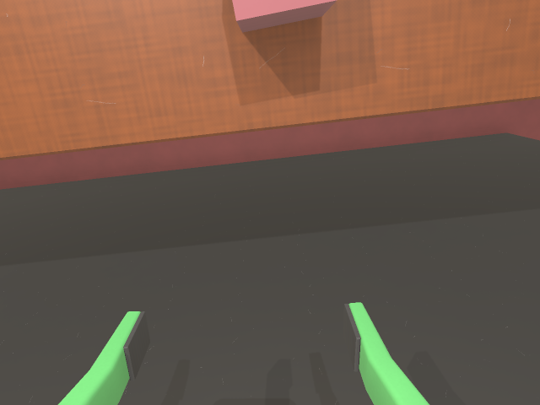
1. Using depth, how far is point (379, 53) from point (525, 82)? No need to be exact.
Approx. 10 cm
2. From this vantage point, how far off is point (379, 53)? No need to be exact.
Approx. 23 cm
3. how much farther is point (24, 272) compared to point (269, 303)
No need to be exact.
Approx. 12 cm
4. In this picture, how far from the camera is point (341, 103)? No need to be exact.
Approx. 24 cm
